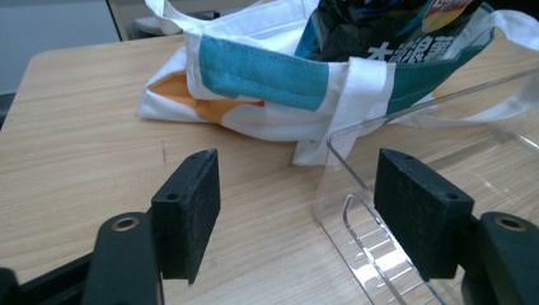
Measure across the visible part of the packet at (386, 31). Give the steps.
Actual span ≈ 12.7 cm
Edges: (304, 31), (460, 31)
Span in the image = 460 − 304 = 156 px
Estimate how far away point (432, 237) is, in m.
0.07
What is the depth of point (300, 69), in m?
0.17
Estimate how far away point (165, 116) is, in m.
0.29
